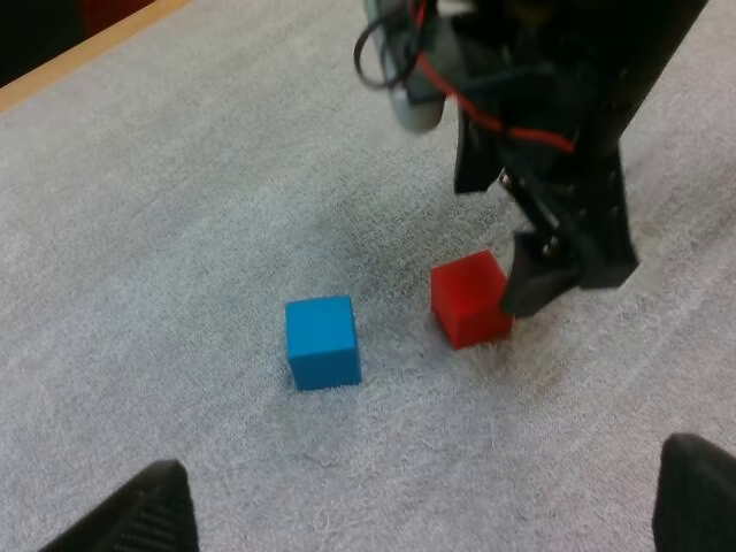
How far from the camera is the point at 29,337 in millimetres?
484

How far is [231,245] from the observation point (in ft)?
1.708

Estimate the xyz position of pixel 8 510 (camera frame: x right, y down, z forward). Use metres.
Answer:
(-0.218, 0.129, 0.411)

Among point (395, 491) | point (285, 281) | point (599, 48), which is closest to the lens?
point (599, 48)

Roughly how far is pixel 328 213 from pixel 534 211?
23.1 centimetres

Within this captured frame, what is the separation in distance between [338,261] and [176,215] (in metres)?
0.138

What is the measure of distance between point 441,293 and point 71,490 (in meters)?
0.248

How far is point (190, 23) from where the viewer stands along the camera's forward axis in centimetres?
69.4

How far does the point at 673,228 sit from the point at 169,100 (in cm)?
42.9

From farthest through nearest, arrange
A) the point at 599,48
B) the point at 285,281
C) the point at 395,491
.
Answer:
the point at 285,281, the point at 395,491, the point at 599,48

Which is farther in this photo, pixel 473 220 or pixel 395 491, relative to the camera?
pixel 473 220

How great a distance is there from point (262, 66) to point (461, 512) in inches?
17.30

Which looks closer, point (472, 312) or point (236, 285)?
point (472, 312)

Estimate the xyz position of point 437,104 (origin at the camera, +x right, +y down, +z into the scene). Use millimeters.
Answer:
(23, -78, 297)

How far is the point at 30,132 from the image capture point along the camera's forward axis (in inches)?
24.12

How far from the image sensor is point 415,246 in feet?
1.660

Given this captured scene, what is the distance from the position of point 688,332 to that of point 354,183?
0.262m

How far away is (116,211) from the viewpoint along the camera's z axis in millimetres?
549

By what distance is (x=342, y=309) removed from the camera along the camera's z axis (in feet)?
1.396

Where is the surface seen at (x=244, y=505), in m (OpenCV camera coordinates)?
(-0.079, 0.124, 0.402)

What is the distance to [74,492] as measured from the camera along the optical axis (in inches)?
16.33

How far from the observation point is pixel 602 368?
43.6 centimetres

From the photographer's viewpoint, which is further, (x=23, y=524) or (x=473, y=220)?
(x=473, y=220)
